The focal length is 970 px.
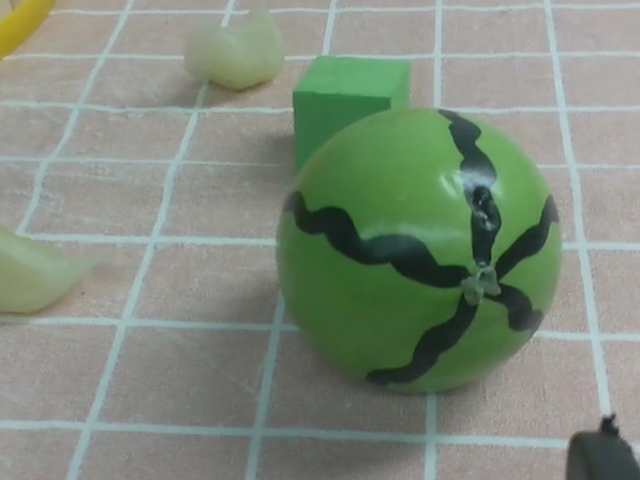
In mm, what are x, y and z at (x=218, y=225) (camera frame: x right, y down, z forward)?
(-36, -5, 341)

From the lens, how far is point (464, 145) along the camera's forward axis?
0.784ft

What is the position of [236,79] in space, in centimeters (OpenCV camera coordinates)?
(-3.4, -6.5, 39.7)

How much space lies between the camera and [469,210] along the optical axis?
23.1 cm

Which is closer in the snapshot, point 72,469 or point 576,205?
point 72,469

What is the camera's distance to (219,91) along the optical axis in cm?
40.4

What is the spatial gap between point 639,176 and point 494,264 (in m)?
0.13

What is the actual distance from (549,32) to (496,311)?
0.22m

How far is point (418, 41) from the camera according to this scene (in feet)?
1.38

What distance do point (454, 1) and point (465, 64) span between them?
0.173 ft

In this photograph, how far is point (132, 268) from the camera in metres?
0.33

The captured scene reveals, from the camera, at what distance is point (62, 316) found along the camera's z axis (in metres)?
0.31

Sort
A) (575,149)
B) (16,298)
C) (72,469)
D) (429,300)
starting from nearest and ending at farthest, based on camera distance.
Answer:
(429,300) < (72,469) < (16,298) < (575,149)

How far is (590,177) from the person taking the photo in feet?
1.13

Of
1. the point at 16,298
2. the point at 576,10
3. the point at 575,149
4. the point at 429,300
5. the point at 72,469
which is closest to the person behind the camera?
the point at 429,300

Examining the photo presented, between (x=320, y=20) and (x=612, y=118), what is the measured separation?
0.14 meters

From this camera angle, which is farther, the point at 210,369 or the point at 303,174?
the point at 210,369

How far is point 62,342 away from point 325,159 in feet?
0.37

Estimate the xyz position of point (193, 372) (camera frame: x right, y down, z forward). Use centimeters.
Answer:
(-3.8, 4.0, 29.1)

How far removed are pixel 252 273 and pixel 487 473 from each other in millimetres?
105

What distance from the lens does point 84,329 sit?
307 mm

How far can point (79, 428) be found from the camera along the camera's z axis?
278 millimetres

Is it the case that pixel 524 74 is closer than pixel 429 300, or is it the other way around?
pixel 429 300
